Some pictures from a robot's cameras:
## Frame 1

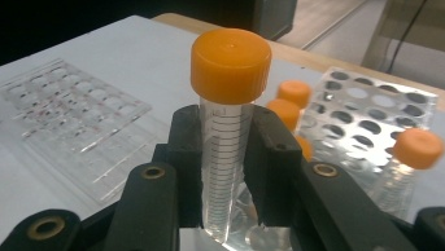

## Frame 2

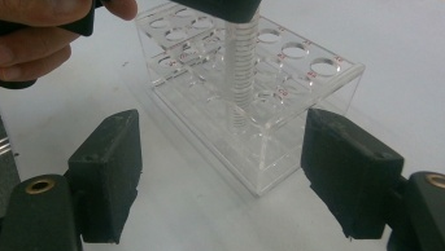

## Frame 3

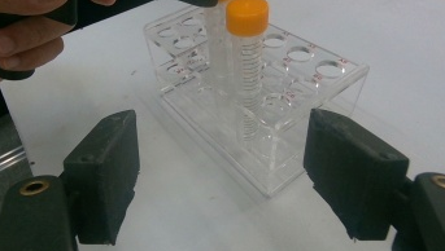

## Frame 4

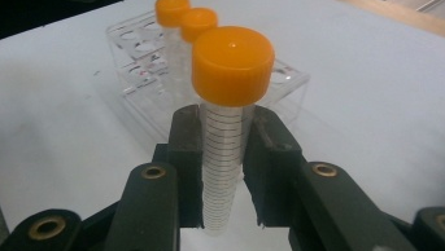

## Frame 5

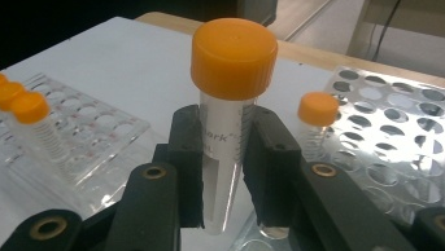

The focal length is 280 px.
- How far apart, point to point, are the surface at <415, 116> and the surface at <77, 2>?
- I get 98.5 cm.
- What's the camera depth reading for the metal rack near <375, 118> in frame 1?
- Close to 25.5 cm.
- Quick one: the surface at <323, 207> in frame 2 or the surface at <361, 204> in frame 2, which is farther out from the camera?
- That would be the surface at <323, 207> in frame 2.
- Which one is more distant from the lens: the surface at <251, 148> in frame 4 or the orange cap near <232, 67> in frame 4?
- I think the surface at <251, 148> in frame 4.
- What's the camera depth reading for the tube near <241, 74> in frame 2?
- Roughly 15.7 cm from the viewpoint.
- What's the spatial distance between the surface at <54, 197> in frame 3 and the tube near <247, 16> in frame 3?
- The distance is about 11.1 cm.
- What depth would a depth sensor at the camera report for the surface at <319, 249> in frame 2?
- Around 17.4 cm.
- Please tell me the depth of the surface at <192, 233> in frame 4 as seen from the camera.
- Somewhere near 19.4 cm.
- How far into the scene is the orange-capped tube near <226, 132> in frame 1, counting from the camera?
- The depth is 8.1 cm.
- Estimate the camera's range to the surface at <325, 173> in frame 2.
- Approximately 9.1 cm.
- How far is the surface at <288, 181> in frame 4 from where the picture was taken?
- Its depth is about 7.8 cm.
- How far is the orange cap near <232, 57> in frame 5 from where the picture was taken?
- Depth: 5.7 cm.
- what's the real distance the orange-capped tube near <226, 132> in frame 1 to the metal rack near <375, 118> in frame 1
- Straight line: 21.9 cm.
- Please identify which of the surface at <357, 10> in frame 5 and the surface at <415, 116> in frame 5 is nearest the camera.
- It's the surface at <415, 116> in frame 5.
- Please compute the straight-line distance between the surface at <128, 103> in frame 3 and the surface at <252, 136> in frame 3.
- Roughly 14.6 cm.
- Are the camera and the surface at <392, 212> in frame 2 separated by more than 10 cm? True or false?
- false
